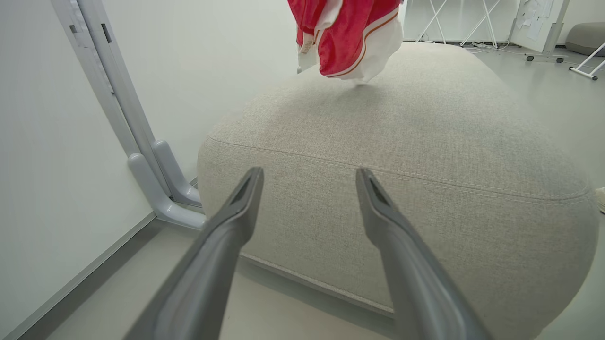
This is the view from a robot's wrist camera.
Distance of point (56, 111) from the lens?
~15.0 inches.
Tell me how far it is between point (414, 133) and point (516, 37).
~129.0 inches.
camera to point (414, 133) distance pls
~11.3 inches.
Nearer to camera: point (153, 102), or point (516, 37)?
Point (153, 102).
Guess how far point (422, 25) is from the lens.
~109.8 inches.
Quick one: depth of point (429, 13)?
~106.3 inches.
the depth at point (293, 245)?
~13.5 inches.
